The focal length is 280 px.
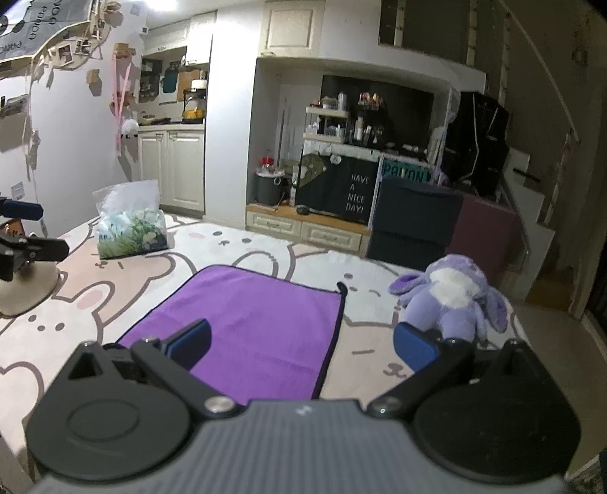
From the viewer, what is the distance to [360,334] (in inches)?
17.33

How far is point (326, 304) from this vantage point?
0.49 metres

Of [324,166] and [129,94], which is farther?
[324,166]

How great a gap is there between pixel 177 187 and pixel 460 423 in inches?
112.77

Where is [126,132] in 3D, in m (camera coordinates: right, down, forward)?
(-0.781, -0.558, 0.982)

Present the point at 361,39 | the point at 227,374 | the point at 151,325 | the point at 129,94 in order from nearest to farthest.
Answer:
the point at 227,374 → the point at 151,325 → the point at 129,94 → the point at 361,39

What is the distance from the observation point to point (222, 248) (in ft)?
2.09

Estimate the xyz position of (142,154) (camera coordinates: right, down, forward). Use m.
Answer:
(-1.653, -1.065, 2.426)

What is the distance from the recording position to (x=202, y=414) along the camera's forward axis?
0.176 ft

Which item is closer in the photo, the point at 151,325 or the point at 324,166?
the point at 151,325

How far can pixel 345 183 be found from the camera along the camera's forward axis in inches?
83.12

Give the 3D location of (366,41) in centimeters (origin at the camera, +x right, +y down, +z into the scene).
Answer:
(43.4, -148.4, 147.9)

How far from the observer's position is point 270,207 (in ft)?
7.73

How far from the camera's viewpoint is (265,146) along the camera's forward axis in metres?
2.35

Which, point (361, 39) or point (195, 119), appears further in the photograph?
point (195, 119)

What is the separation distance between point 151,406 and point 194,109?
2714mm

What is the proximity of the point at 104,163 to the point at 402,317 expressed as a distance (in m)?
1.26

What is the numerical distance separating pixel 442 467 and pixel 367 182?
7.058 feet

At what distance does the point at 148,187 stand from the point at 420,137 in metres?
2.18

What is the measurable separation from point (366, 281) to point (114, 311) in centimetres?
49.4

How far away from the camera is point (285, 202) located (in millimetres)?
2432

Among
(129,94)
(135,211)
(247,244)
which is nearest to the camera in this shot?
(135,211)

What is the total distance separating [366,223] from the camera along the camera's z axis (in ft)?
7.20
